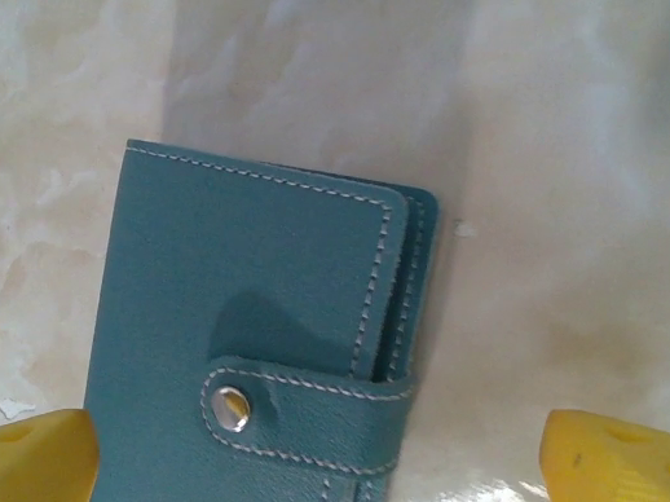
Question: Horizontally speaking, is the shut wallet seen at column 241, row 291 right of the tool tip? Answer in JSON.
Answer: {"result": false}

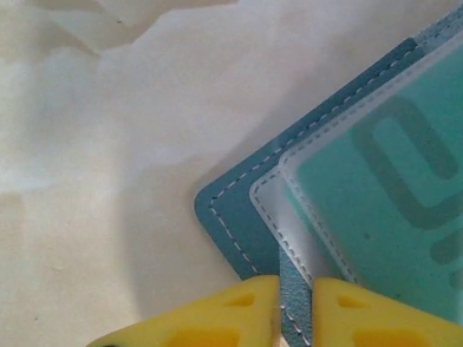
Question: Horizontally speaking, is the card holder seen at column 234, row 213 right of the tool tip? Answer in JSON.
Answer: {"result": false}

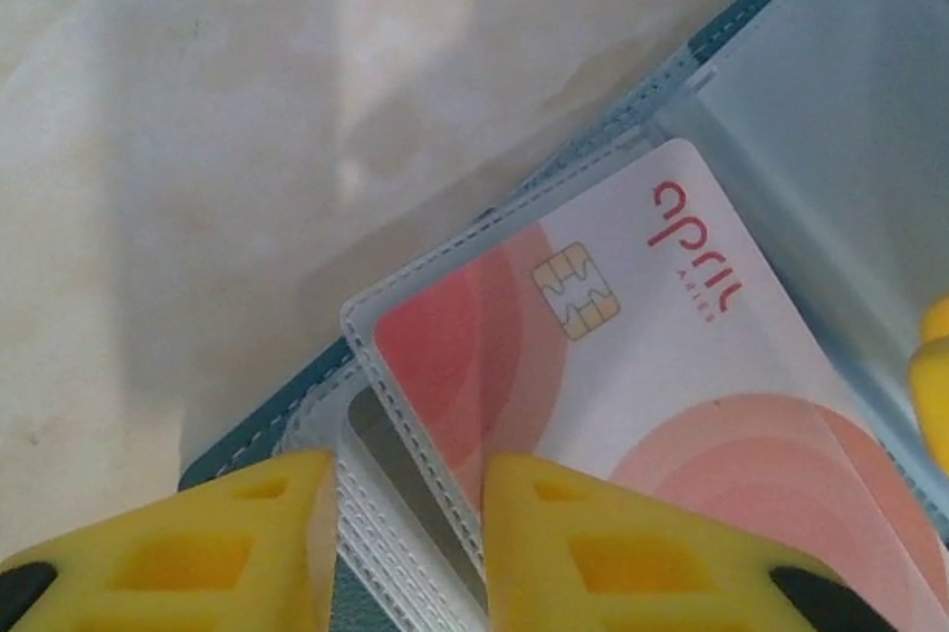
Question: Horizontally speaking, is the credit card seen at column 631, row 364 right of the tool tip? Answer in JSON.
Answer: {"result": true}

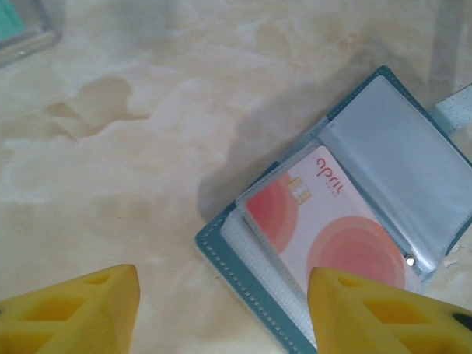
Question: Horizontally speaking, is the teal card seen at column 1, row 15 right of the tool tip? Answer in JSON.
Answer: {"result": false}

